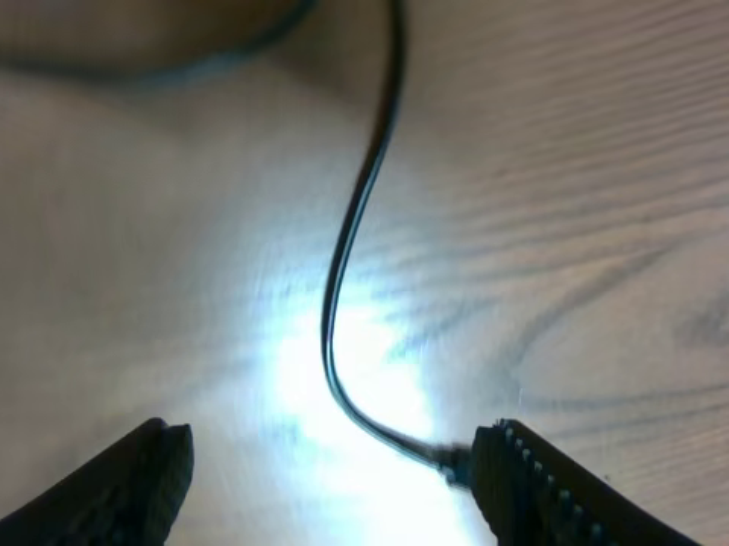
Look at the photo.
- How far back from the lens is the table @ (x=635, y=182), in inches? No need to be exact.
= 8
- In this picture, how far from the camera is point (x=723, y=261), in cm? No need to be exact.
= 22
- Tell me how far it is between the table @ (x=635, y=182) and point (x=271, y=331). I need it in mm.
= 153
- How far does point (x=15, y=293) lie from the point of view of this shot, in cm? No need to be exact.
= 17
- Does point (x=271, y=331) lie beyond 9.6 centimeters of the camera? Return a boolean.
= true
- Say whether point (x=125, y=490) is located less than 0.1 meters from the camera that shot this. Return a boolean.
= true
